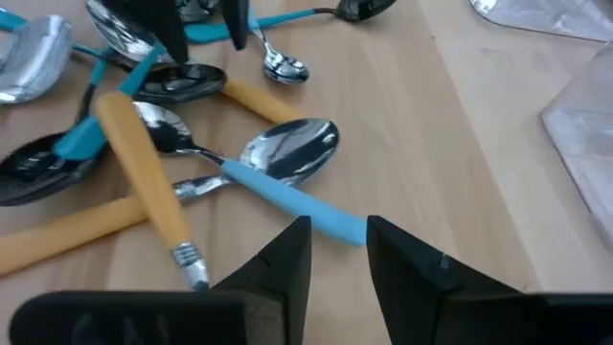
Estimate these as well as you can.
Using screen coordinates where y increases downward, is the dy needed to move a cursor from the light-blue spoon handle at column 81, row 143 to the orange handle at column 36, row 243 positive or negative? Positive
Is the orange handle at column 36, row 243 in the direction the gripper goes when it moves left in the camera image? Yes
